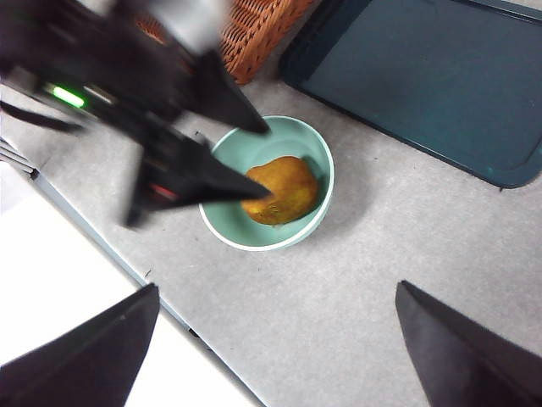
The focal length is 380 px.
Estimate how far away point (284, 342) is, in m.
0.322
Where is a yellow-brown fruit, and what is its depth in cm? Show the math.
Position in the image: (283, 187)
Edge pixels: (241, 206), (314, 177)
Size in pixels = √((314 - 241)² + (206 - 177)²) = 79 px
True size ≈ 6.9 cm
Depth = focal length · true size / size in pixels = 380 · 6.9 / 79 = 33.2 cm
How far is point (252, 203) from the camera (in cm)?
32.3
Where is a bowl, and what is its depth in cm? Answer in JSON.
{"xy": [222, 233], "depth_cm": 32.3}
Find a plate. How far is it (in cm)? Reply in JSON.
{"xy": [423, 76], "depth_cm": 35.9}
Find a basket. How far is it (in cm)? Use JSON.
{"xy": [254, 25], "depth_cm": 36.4}
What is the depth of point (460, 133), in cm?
33.1
